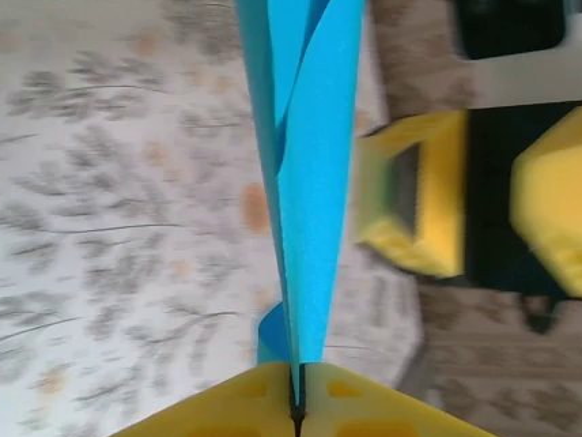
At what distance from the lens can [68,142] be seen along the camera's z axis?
24.9cm

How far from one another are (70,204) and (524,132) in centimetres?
19.7

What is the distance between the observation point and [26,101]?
0.231 metres

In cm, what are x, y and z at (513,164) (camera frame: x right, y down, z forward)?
(7.8, -1.9, 18.5)

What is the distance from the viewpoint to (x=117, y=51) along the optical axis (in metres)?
0.281

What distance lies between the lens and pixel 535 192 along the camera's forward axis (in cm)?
11.7

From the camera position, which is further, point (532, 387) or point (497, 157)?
point (532, 387)

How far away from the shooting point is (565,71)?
0.190 metres

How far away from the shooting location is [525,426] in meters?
0.697

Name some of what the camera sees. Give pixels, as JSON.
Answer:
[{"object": "folded teal paper", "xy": [295, 139]}]

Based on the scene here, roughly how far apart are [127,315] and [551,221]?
0.708ft

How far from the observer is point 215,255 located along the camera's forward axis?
1.125 ft

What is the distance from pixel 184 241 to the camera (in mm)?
317

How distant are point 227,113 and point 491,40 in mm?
212

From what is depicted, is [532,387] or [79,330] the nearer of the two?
[79,330]

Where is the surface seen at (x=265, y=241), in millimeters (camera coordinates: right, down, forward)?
(-19, 17, 399)

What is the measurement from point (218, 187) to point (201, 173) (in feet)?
0.060

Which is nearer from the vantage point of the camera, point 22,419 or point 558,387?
point 22,419
